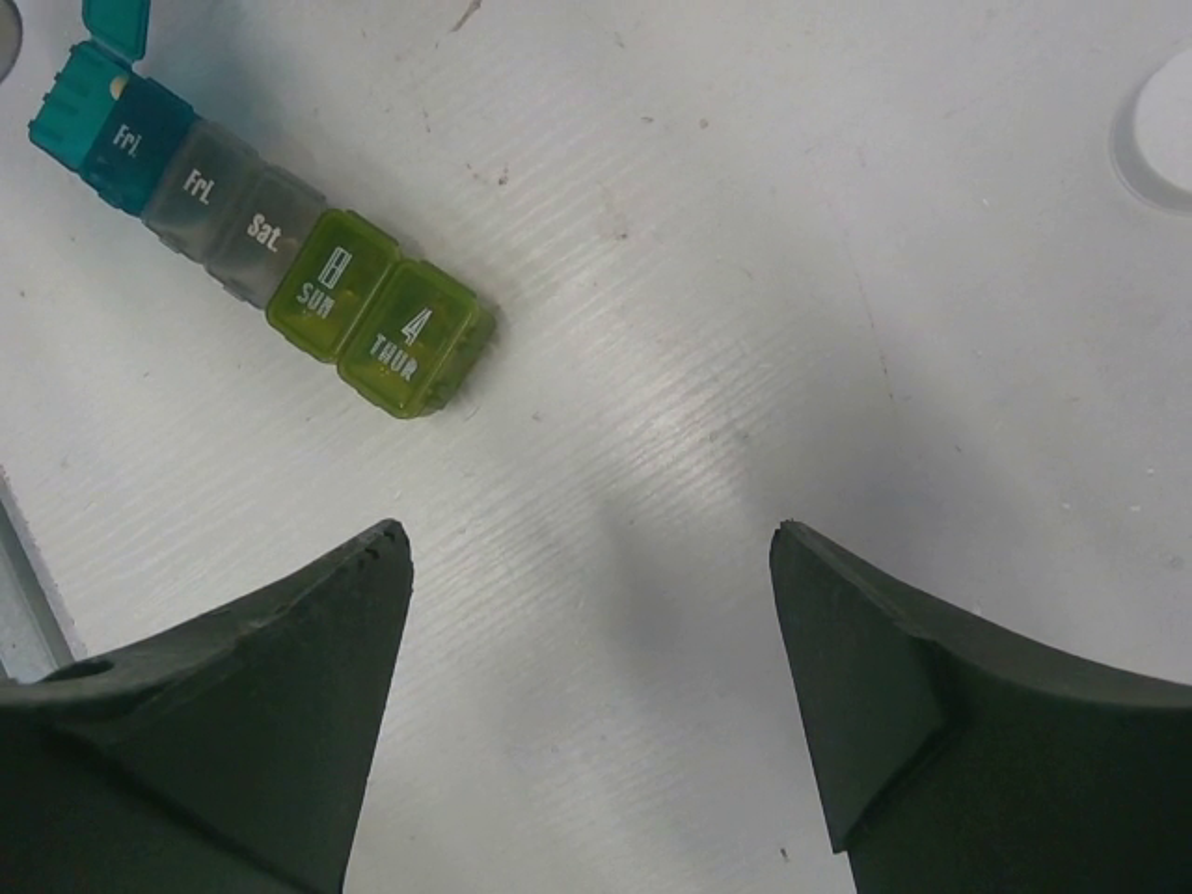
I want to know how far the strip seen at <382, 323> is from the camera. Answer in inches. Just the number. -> 8.1
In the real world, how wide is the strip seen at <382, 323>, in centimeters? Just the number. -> 4.0
